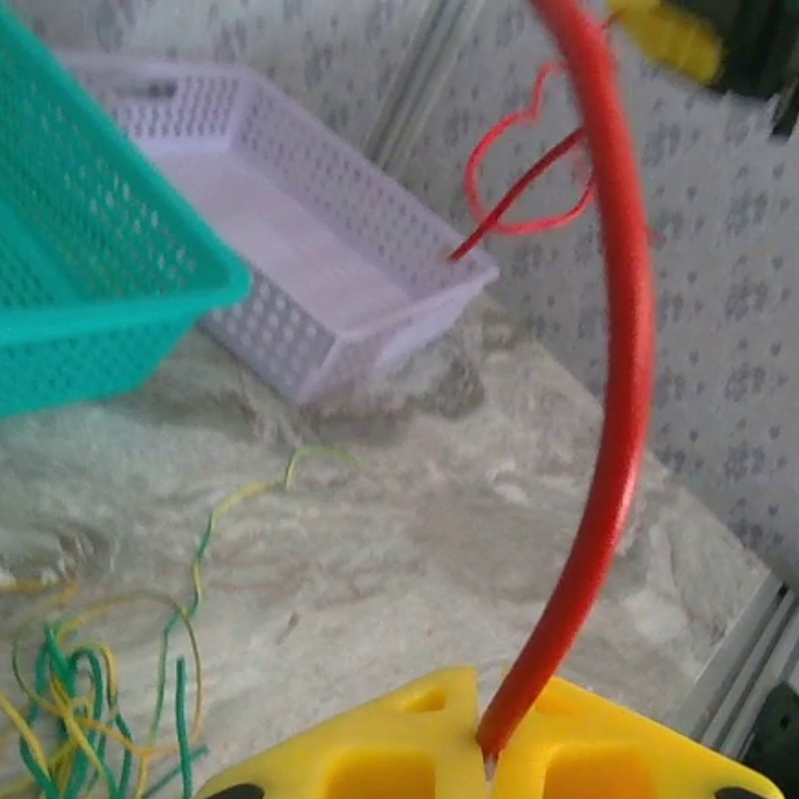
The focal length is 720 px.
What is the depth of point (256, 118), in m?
0.73
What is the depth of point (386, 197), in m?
0.70
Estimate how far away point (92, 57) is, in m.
0.57
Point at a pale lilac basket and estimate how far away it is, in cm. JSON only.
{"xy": [355, 283], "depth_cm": 68.8}
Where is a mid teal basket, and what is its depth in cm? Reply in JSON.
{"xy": [78, 267], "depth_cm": 48.3}
